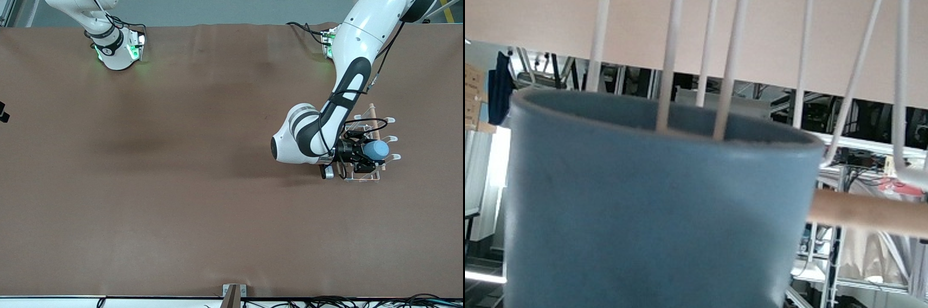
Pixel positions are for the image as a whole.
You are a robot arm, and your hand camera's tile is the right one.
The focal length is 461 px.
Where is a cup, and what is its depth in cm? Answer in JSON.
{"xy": [646, 266], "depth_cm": 9.3}
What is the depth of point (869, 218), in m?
0.173
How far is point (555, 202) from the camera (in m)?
0.095
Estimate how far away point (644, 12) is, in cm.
53.2
